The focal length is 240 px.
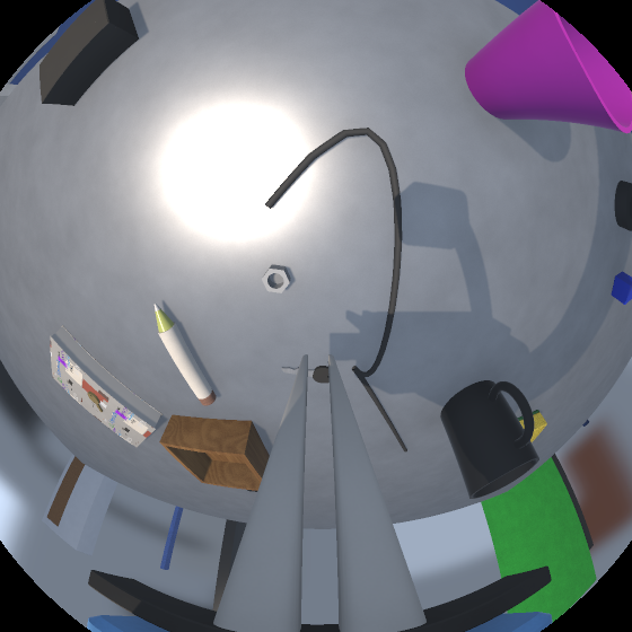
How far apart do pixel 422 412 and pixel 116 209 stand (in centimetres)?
35.0

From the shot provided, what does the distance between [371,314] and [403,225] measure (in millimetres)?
68

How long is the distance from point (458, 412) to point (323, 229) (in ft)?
0.726

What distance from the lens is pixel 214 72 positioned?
0.086 meters

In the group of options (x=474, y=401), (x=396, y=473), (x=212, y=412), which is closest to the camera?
(x=474, y=401)

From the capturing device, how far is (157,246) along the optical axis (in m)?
0.146

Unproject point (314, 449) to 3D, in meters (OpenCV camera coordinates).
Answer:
(-0.002, 0.170, 0.274)

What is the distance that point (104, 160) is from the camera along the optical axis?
0.347ft

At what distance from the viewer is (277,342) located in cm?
18.7

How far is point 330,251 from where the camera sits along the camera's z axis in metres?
0.150

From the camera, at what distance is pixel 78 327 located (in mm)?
184

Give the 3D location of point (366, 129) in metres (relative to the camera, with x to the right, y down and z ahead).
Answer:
(0.029, -0.107, 0.107)

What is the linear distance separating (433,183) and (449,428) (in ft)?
0.771

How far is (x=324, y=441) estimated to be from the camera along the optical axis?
0.864 feet

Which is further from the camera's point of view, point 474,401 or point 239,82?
point 474,401

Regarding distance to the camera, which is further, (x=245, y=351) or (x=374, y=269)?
(x=245, y=351)

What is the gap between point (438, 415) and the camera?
0.243 m
